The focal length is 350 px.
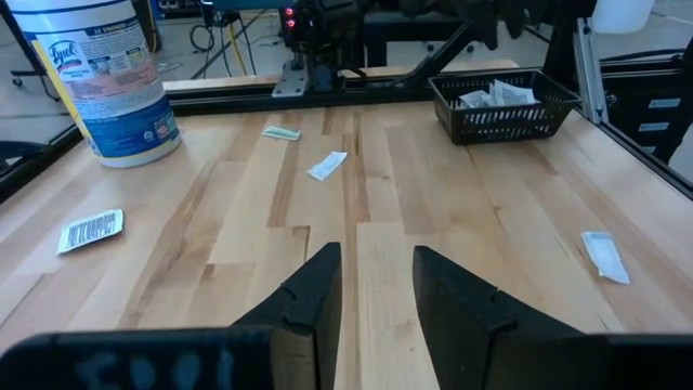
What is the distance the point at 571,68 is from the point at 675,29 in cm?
397.6

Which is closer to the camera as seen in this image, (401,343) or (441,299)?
(441,299)

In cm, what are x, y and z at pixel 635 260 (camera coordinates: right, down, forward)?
(22.7, 5.0, 27.6)

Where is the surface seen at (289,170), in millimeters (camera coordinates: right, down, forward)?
(-70, -32, 413)

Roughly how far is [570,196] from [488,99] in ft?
0.521

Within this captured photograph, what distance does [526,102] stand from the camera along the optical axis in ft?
1.396

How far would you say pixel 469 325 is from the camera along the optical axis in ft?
0.223

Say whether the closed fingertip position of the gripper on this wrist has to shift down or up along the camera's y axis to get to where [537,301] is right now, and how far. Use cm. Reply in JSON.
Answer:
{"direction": "down", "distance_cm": 5.6}

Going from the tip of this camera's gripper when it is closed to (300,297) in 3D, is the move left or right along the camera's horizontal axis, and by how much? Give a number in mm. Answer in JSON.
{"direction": "left", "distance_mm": 20}

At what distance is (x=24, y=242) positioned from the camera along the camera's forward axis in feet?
1.113

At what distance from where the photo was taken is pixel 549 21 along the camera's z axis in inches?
19.49

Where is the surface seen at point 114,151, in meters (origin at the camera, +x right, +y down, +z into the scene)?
(-0.285, -0.057, 0.422)

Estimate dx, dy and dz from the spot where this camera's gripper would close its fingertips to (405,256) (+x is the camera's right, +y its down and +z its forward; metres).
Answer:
(0.037, 0.030, 0.186)

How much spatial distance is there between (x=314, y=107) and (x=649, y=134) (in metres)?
0.552

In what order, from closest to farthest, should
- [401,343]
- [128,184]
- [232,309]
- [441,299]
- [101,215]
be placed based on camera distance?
[441,299], [401,343], [232,309], [101,215], [128,184]

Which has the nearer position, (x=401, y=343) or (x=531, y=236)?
(x=401, y=343)

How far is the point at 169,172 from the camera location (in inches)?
16.77

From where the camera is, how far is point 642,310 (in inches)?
9.48

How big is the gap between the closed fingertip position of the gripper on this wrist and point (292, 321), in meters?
0.052

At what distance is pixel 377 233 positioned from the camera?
1.049ft

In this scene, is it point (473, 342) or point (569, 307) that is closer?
point (473, 342)

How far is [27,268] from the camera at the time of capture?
31.1 cm

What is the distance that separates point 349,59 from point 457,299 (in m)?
0.536

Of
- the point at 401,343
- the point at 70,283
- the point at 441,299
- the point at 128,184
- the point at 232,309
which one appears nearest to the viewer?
the point at 441,299

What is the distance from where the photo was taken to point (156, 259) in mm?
310

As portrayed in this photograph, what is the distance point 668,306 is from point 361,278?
21.7 cm

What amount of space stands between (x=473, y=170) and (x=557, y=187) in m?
0.084
